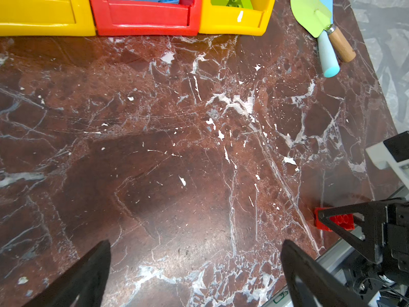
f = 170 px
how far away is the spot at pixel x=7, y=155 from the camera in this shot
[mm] Approximately 150 mm
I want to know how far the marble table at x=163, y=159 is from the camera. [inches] Approximately 8.3 in
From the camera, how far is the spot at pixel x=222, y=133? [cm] Approximately 25.1 cm
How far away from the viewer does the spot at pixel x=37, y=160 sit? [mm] Approximately 158 mm
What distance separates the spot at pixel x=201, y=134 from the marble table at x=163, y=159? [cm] Approximately 6.1 cm
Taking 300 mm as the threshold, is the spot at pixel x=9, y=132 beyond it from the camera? No
